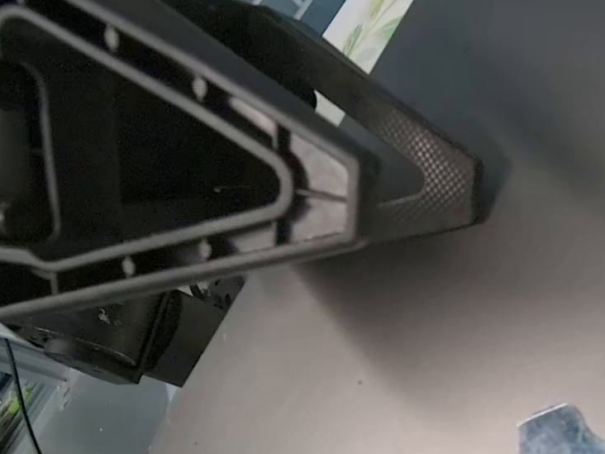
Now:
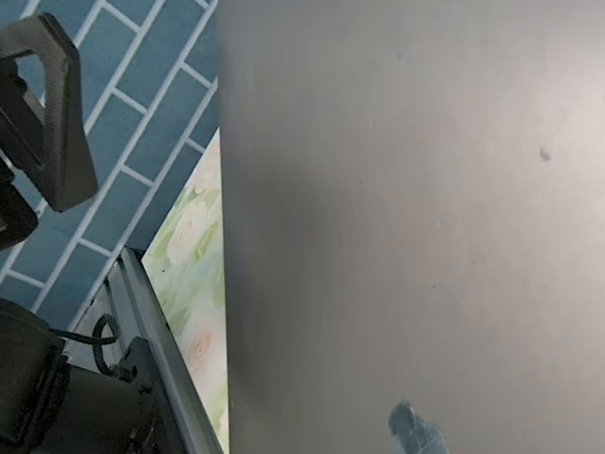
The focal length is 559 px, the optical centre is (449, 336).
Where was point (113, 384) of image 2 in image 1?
[210, 311]
